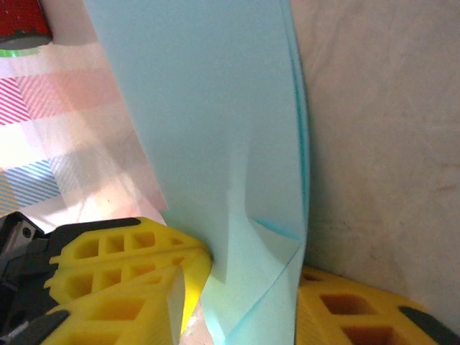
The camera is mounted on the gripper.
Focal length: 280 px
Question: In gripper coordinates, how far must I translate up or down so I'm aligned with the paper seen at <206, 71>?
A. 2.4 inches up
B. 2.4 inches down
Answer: A

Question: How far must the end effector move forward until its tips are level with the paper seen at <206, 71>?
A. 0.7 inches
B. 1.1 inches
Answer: B

